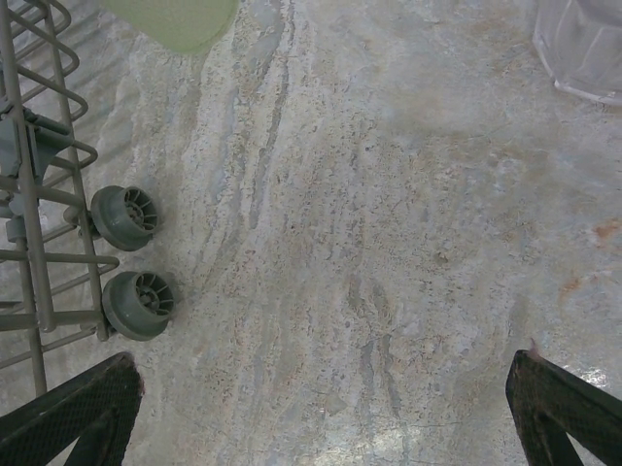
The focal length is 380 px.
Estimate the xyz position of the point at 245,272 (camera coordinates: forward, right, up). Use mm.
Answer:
(196, -36, -20)

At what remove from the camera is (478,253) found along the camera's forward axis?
0.164m

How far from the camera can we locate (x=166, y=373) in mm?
201

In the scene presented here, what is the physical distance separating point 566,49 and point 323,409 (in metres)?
0.194

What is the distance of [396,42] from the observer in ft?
0.622

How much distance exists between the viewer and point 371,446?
0.542 ft

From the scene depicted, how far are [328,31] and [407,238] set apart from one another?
0.391 ft

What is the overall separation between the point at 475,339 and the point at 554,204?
6.6 cm

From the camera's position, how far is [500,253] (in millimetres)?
161

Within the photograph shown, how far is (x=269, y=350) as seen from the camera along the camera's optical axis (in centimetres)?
18.6

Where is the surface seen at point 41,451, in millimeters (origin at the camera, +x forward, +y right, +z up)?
(64, -46, -37)

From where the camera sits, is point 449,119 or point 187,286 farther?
point 187,286

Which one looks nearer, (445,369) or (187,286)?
(445,369)

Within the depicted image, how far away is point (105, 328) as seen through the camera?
6.87 inches

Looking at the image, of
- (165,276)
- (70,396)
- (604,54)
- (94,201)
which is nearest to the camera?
(70,396)

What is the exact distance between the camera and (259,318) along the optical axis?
0.623 ft

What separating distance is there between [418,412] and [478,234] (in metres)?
0.081
